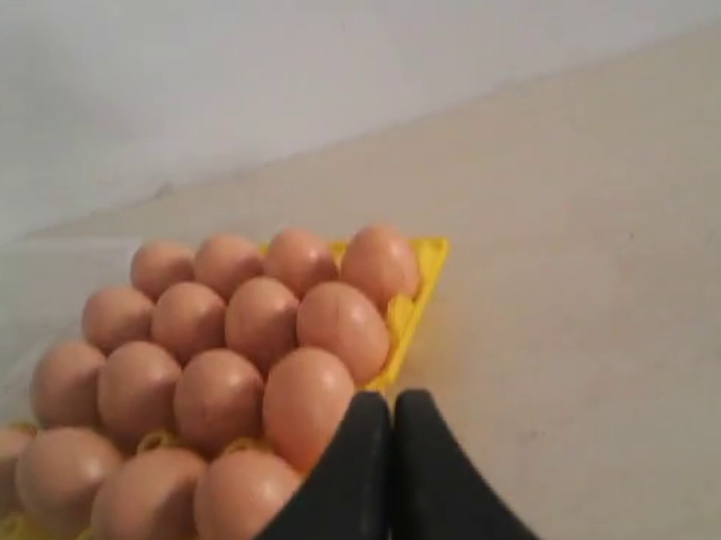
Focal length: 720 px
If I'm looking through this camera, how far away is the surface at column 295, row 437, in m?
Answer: About 0.317 meters
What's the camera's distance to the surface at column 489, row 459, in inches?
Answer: About 13.4 inches
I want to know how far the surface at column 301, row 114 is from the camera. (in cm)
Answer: About 67.3 centimeters
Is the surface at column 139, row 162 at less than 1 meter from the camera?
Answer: Yes
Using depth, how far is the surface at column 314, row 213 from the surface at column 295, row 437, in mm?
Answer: About 296 millimeters
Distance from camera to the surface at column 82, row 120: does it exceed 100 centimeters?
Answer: No
